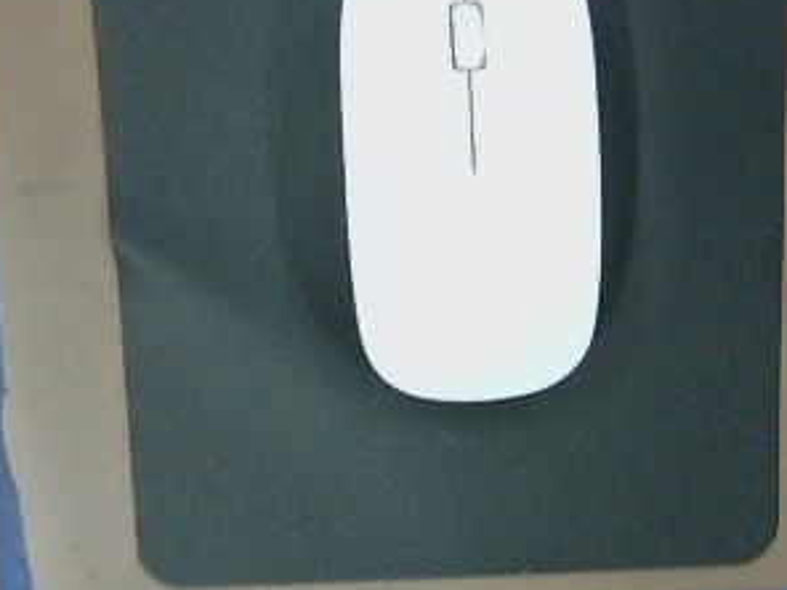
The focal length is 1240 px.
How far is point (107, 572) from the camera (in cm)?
32.0
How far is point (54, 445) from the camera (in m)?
0.314
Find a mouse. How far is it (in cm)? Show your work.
Location: (466, 35)
Opposite edges: (344, 158), (599, 158)
Size in the image = 599 - 344 = 255 px
Physical size ≈ 6.0 cm
Depth = focal length × physical size / size in the image = 1240 × 6.0 / 255 = 29.2 cm
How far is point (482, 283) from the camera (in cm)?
29.8
